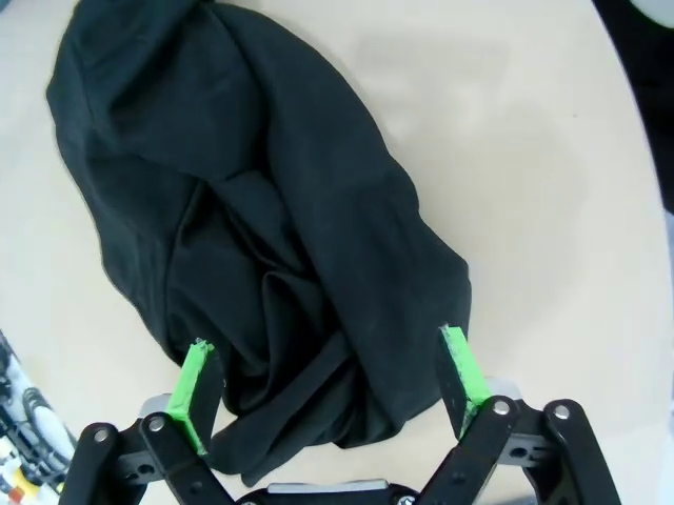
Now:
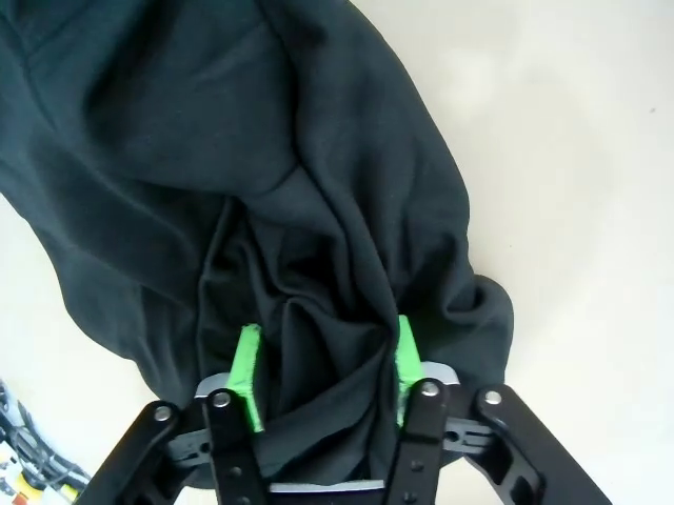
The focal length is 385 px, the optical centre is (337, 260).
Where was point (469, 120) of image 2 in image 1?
[416, 130]
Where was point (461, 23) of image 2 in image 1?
[411, 57]
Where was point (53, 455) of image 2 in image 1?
[52, 452]
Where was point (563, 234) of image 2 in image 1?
[499, 219]
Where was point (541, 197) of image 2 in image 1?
[478, 188]
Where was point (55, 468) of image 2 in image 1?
[52, 466]
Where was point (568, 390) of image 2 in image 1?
[521, 364]
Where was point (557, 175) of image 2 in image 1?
[490, 171]
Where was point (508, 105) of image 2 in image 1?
[447, 118]
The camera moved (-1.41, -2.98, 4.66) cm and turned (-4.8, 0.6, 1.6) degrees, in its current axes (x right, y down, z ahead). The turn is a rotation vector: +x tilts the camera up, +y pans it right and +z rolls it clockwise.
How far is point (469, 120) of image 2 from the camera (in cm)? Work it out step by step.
Same point in image 1: (416, 130)
Lens distortion: too large to triangulate
Estimated depth ≈ 13.7 cm
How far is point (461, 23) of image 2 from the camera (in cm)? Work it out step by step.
Same point in image 1: (411, 57)
Lens distortion: too large to triangulate
Estimated depth ≈ 12.1 cm
